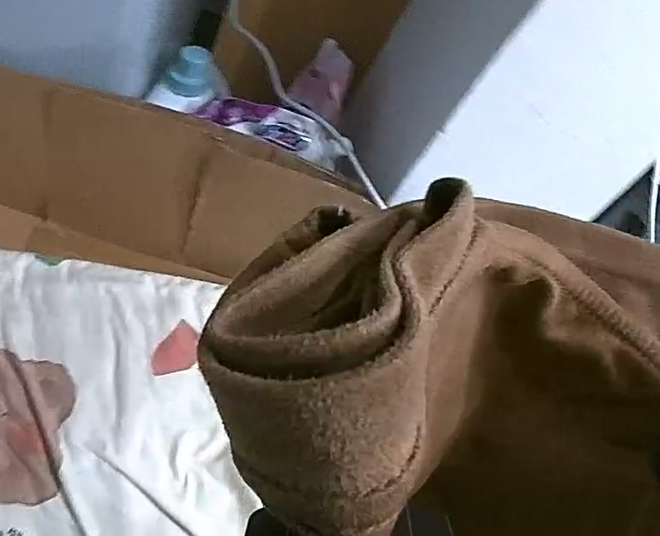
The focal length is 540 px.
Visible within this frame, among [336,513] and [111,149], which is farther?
[111,149]

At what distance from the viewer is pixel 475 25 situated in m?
0.502

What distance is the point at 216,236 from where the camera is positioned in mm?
665

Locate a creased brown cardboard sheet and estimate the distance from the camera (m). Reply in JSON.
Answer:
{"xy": [66, 159], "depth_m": 0.597}

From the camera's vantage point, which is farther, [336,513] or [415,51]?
[415,51]

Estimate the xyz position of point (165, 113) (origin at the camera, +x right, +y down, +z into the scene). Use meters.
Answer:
(-0.181, -0.174, 0.563)

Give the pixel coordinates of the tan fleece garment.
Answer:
[503, 404]

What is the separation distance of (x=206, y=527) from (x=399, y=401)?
0.533 m

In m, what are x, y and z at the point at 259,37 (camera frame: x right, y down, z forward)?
(-0.111, -0.362, 0.787)

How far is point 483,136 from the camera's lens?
0.521 metres

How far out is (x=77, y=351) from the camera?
57.4cm

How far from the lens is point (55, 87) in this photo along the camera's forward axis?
53.5 centimetres

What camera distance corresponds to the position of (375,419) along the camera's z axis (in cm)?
7.2

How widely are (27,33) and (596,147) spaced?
648 mm

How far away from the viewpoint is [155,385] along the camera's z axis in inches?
23.26

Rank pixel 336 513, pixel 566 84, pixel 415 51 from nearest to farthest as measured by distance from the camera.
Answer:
pixel 336 513
pixel 566 84
pixel 415 51

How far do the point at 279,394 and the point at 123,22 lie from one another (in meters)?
0.589

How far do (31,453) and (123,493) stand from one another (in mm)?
111

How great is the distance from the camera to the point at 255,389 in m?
0.071
